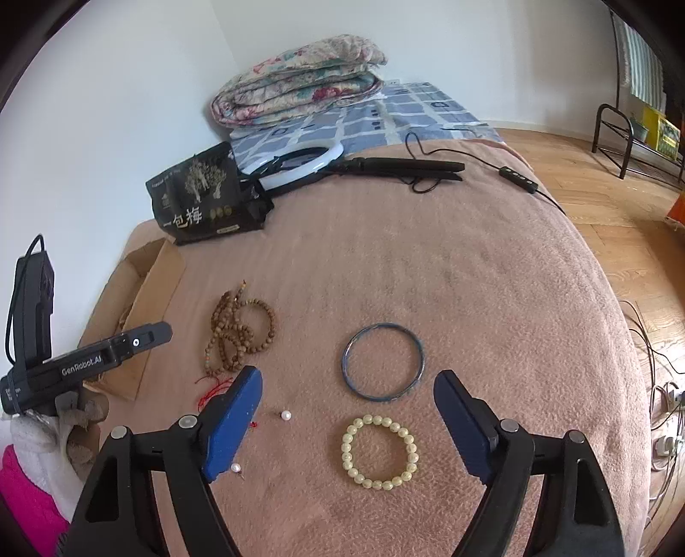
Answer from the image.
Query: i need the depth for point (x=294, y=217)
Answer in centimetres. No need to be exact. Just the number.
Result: 39
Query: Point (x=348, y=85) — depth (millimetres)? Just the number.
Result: 791
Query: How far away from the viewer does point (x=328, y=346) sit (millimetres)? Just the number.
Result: 239
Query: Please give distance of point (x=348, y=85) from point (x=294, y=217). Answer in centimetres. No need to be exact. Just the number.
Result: 83
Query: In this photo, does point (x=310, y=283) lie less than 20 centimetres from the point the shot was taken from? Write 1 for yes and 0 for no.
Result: 0
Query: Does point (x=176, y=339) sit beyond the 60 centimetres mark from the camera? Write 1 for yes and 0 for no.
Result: 0
